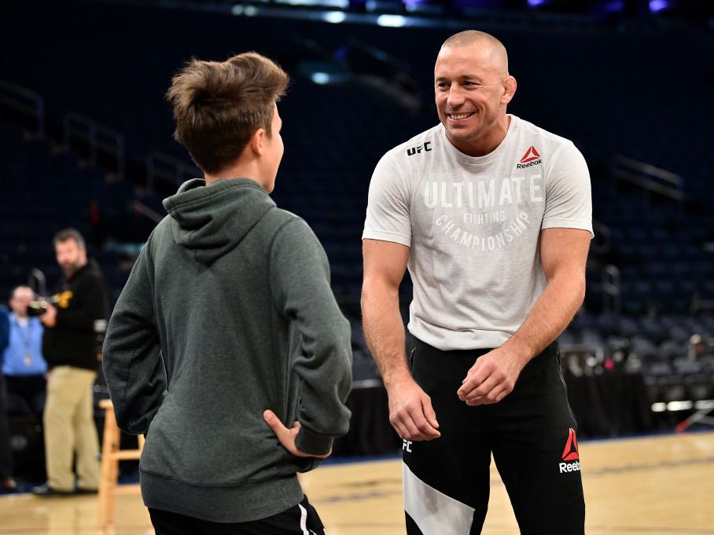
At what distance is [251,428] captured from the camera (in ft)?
5.47

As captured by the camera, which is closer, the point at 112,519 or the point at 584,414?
the point at 112,519

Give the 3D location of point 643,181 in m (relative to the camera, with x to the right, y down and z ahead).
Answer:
(5.25, -1.59, 16.97)

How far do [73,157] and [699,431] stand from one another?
929 cm

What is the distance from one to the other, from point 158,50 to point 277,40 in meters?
2.72

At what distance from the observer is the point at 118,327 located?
1.85 m

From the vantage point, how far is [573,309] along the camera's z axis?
2153 mm

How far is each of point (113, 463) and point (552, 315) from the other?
388cm

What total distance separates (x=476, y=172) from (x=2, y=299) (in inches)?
327

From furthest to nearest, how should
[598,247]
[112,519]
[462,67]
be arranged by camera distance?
[598,247], [112,519], [462,67]

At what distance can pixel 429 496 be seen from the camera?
2292 mm

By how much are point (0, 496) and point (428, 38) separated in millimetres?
15087

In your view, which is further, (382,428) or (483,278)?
(382,428)

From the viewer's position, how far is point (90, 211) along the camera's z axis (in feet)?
39.2

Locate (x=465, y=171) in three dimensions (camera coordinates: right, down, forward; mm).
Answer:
(268, -236, 2287)

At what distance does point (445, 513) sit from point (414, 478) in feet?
0.38

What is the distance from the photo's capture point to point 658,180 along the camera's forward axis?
17478 millimetres

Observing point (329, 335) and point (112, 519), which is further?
point (112, 519)

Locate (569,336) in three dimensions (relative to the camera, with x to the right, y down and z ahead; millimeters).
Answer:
(2489, 810, 10846)

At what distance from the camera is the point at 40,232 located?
432 inches

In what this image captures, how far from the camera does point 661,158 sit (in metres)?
17.8

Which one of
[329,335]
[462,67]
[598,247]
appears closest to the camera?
[329,335]

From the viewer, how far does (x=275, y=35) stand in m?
18.2
